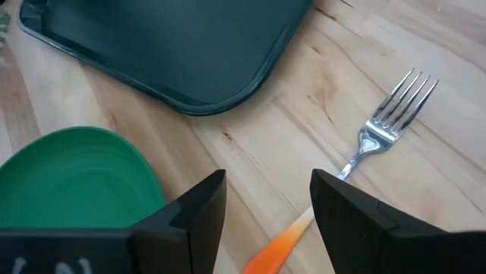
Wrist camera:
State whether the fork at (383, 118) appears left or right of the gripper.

I'm going with right.

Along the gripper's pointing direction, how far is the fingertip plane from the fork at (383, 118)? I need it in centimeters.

Looks like 10.5 centimeters.

